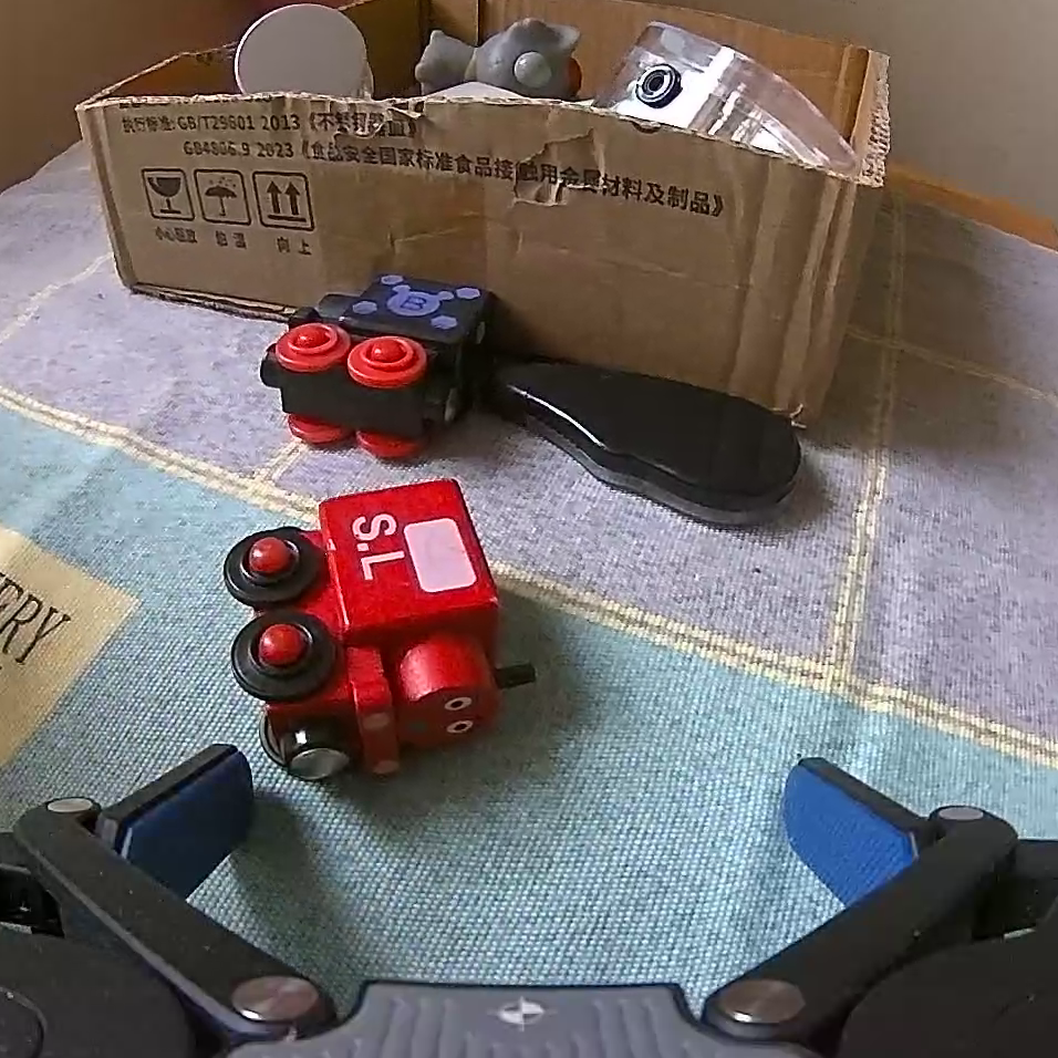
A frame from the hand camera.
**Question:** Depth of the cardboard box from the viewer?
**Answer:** 19.3 cm

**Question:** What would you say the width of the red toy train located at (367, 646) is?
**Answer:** 4.8 cm

